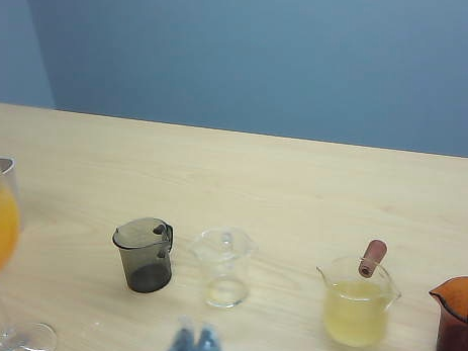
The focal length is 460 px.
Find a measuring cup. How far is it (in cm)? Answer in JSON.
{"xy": [359, 301], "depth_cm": 39.7}
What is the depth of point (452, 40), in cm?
101.7
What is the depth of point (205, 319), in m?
0.458
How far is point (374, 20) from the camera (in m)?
1.064
